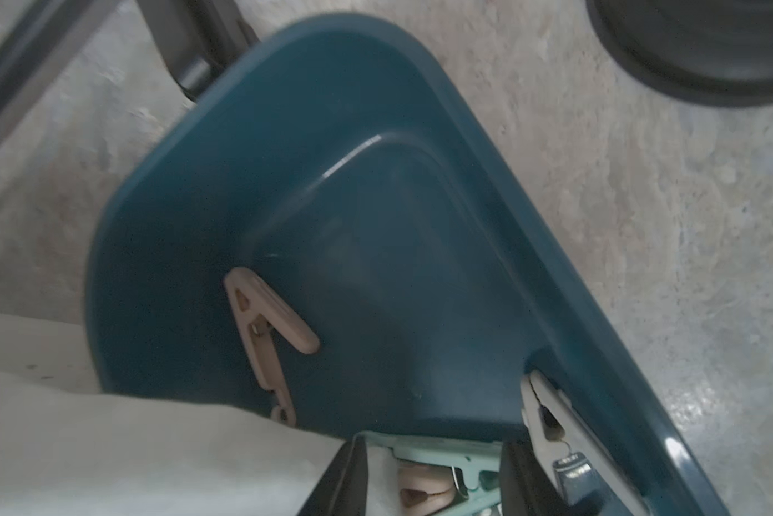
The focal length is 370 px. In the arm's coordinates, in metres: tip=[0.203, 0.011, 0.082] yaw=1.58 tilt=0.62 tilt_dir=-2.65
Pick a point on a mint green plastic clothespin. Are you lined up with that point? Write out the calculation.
Mint green plastic clothespin: pixel (469, 456)
Spot straight below the gripper: (486, 383)
Offset right in the image ≈ -0.005 m
Offset up in the image ≈ -0.024 m
Image right, in the arm's axes = (cos(yaw), sin(yaw)) = (cos(1.58), sin(1.58)) = (-0.009, 1.000)
Image up, in the arm's axes = (-sin(yaw), cos(yaw)) = (-1.000, -0.009)
Move = offset right × image right + offset up × image up = -0.005 × (-0.009, 1.000) + (-0.024) × (-1.000, -0.009) = (0.024, -0.005) m
Goal = tip + move = (0.203, 0.011) + (0.024, -0.005) = (0.227, 0.006) m
Distance to move = √(0.024² + (-0.005)²) = 0.025 m
Lined up (within 0.02 m)? 0.025 ≥ 0.02, so no
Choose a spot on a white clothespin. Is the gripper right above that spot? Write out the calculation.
White clothespin: pixel (561, 435)
Spot straight below the gripper: (486, 383)
Offset right in the image ≈ 0.030 m
Offset up in the image ≈ -0.012 m
Image right, in the arm's axes = (cos(yaw), sin(yaw)) = (cos(1.58), sin(1.58)) = (-0.009, 1.000)
Image up, in the arm's axes = (-sin(yaw), cos(yaw)) = (-1.000, -0.009)
Move = offset right × image right + offset up × image up = 0.030 × (-0.009, 1.000) + (-0.012) × (-1.000, -0.009) = (0.012, 0.030) m
Goal = tip + move = (0.203, 0.011) + (0.012, 0.030) = (0.215, 0.041) m
Distance to move = √(0.012² + 0.030²) = 0.032 m
Lined up (within 0.02 m)? 0.032 ≥ 0.02, so no
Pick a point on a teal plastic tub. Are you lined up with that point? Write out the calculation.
Teal plastic tub: pixel (332, 176)
Spot straight below the gripper: (486, 383)
Offset right in the image ≈ -0.075 m
Offset up in the image ≈ 0.089 m
Image right, in the arm's axes = (cos(yaw), sin(yaw)) = (cos(1.58), sin(1.58)) = (-0.009, 1.000)
Image up, in the arm's axes = (-sin(yaw), cos(yaw)) = (-1.000, -0.009)
Move = offset right × image right + offset up × image up = -0.075 × (-0.009, 1.000) + 0.089 × (-1.000, -0.009) = (-0.088, -0.076) m
Goal = tip + move = (0.203, 0.011) + (-0.088, -0.076) = (0.115, -0.065) m
Distance to move = √((-0.088)² + (-0.076)²) = 0.116 m
Lined up (within 0.02 m)? 0.116 ≥ 0.02, so no
